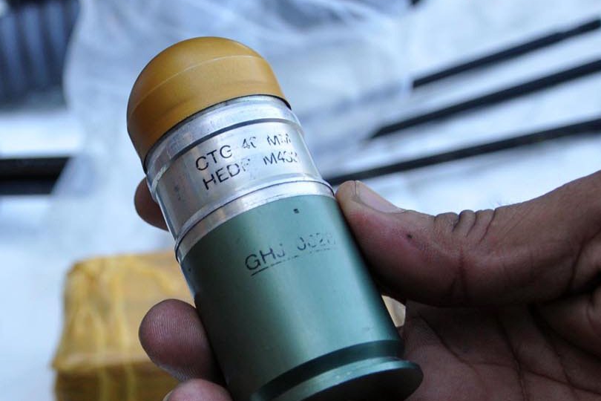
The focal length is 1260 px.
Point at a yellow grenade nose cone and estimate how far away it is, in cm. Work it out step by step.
Position in the image: (193, 85)
Edges: (125, 116), (260, 54)
Apparent size = sqrt((260 - 125)^2 + (116 - 54)^2) = 149 px
True size: about 3.8 cm
Depth = focal length * true size / apparent size = 1260 * 3.8 / 149 = 32.1 cm
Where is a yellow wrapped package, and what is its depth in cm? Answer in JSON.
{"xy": [113, 333], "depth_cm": 43.8}
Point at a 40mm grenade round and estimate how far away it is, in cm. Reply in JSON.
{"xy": [263, 240], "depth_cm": 31.3}
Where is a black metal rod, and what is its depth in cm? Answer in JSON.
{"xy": [524, 139], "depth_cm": 52.3}
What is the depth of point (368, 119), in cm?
54.9
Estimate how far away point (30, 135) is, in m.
0.608
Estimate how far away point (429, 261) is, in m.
0.345
